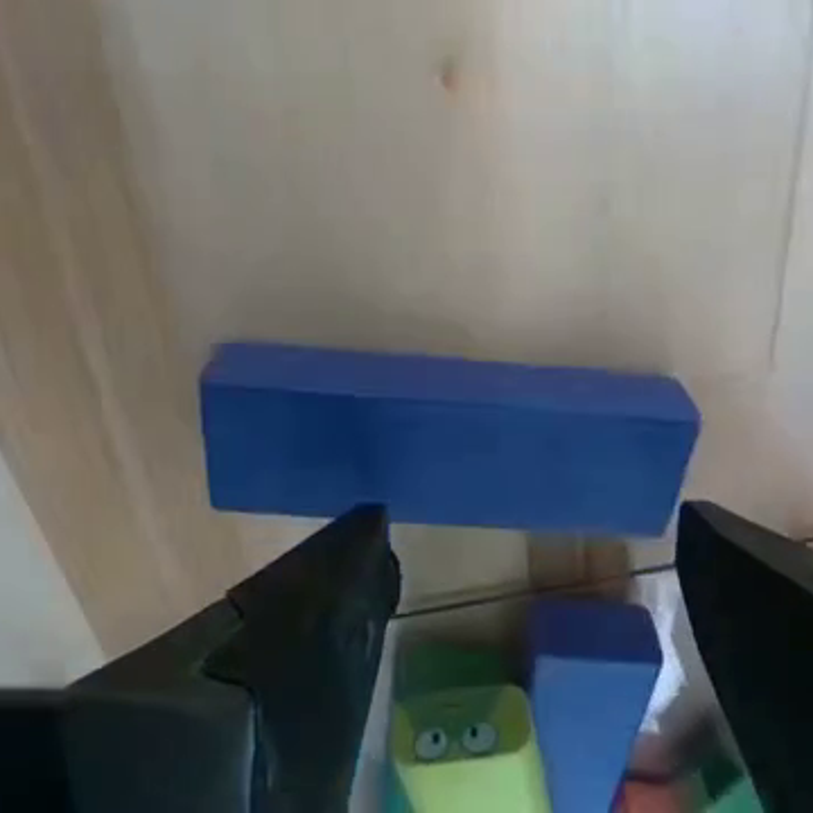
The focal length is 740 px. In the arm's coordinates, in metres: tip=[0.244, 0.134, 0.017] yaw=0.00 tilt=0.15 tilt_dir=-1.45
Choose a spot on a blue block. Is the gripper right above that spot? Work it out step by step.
Blue block: pixel (588, 676)
Where the gripper would land: (542, 496)
Error right in the picture ≈ 0.010 m
Error up in the picture ≈ -0.039 m
Picture right, in the arm's axes = (cos(yaw), sin(yaw)) = (cos(0.00), sin(0.00)) = (1.000, 0.000)
Picture up, in the arm's axes = (-sin(yaw), cos(yaw)) = (0.000, 1.000)
Move = error right × picture right + error up × picture up = 0.010 × (1.000, 0.000) + (-0.039) × (0.000, 1.000) = (0.010, -0.039) m
Target = tip + move = (0.244, 0.134) + (0.010, -0.039) = (0.254, 0.095) m
Length of the move = √(0.010² + (-0.039)²) = 0.040 m
Lined up (within 0.02 m)? 0.040 ≥ 0.02, so no
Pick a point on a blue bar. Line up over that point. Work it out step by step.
Blue bar: pixel (446, 441)
Where the gripper would land: (542, 496)
Error right in the picture ≈ -0.015 m
Error up in the picture ≈ 0.010 m
Picture right, in the arm's axes = (cos(yaw), sin(yaw)) = (cos(0.00), sin(0.00)) = (1.000, 0.000)
Picture up, in the arm's axes = (-sin(yaw), cos(yaw)) = (0.000, 1.000)
Move = error right × picture right + error up × picture up = -0.015 × (1.000, 0.000) + 0.010 × (0.000, 1.000) = (-0.015, 0.010) m
Target = tip + move = (0.244, 0.134) + (-0.015, 0.010) = (0.229, 0.144) m
Length of the move = √((-0.015)² + 0.010²) = 0.018 m
Lined up to begin with (within 0.02 m)? 0.018 < 0.02, so yes
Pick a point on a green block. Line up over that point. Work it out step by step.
Green block: pixel (464, 735)
Where the gripper would land: (542, 496)
Error right in the picture ≈ -0.013 m
Error up in the picture ≈ -0.049 m
Picture right, in the arm's axes = (cos(yaw), sin(yaw)) = (cos(0.00), sin(0.00)) = (1.000, 0.000)
Picture up, in the arm's axes = (-sin(yaw), cos(yaw)) = (0.000, 1.000)
Move = error right × picture right + error up × picture up = -0.013 × (1.000, 0.000) + (-0.049) × (0.000, 1.000) = (-0.013, -0.049) m
Target = tip + move = (0.244, 0.134) + (-0.013, -0.049) = (0.231, 0.085) m
Length of the move = √((-0.013)² + (-0.049)²) = 0.051 m
Lined up to begin with (within 0.02 m)? 0.051 ≥ 0.02, so no
